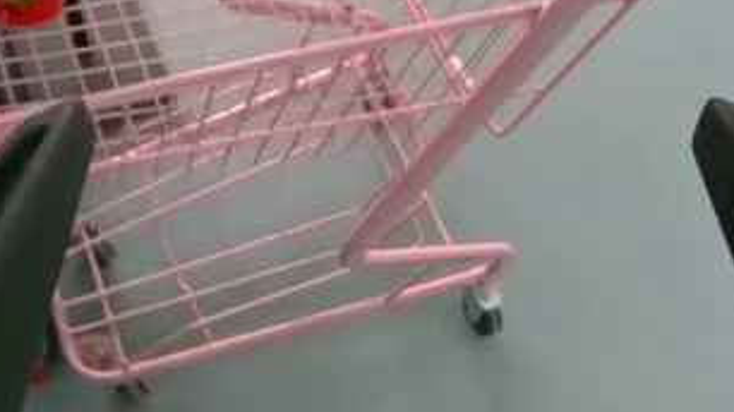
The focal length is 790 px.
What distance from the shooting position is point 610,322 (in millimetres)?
1235

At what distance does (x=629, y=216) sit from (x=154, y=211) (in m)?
0.758

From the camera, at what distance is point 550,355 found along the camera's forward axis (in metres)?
1.192

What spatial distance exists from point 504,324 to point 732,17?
2.713ft

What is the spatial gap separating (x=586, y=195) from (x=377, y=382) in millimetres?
475

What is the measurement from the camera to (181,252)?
43.83 inches

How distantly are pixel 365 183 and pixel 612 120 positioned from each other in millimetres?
482

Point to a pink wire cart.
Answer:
(404, 82)

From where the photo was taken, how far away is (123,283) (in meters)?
1.052

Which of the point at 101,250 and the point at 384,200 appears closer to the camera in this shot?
the point at 384,200

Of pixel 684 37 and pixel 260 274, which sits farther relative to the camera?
pixel 684 37

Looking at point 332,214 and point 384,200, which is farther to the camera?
point 332,214

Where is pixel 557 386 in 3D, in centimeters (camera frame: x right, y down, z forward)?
(27.2, 26.0, 117.6)

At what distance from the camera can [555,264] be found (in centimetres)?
125.6

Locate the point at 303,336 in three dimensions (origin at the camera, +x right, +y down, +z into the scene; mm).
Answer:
(-92, 184, 1130)

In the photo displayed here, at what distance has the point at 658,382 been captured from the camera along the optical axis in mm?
1213

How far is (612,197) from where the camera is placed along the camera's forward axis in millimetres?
1329

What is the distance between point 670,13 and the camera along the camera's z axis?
1530 mm
